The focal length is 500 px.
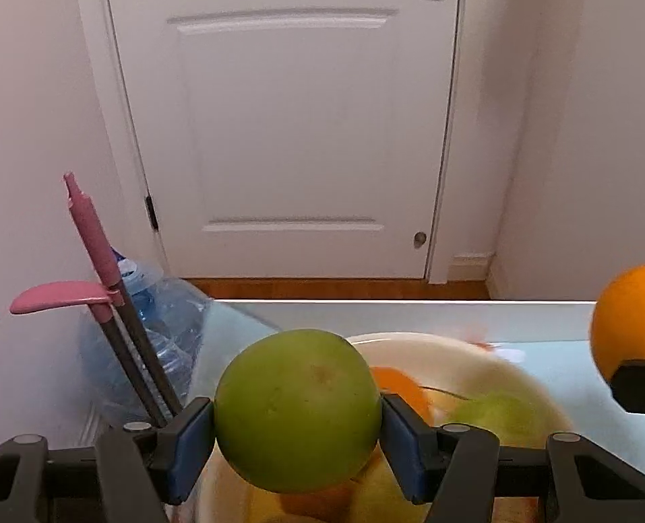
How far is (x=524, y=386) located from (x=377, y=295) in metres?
1.167

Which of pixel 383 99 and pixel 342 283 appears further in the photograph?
pixel 342 283

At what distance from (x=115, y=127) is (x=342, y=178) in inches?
22.64

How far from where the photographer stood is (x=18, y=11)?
69.6 centimetres

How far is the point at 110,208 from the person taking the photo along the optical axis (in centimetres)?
118.0

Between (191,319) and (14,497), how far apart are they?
80.2 cm

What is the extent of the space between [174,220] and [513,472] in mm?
1320

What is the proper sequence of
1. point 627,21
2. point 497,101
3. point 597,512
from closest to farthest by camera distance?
1. point 597,512
2. point 627,21
3. point 497,101

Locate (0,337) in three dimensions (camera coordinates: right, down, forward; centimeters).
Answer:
(-53.4, 11.9, 70.5)

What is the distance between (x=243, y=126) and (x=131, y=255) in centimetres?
48.8

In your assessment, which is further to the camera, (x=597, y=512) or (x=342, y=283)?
(x=342, y=283)

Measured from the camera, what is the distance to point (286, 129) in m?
1.153

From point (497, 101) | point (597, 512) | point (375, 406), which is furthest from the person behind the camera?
point (497, 101)

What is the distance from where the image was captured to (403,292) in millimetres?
1434

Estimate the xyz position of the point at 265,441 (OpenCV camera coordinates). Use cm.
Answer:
(-1.4, 4.5, 12.1)

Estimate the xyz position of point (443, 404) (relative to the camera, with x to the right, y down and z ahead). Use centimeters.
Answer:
(7.2, 8.3, 28.1)

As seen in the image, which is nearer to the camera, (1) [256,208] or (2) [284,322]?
(2) [284,322]

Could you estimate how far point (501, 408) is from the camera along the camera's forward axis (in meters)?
0.225

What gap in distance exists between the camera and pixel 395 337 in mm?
288

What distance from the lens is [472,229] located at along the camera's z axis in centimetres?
134.9

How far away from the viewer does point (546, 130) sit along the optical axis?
99.6 centimetres

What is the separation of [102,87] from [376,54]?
0.630m

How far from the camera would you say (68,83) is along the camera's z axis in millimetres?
916
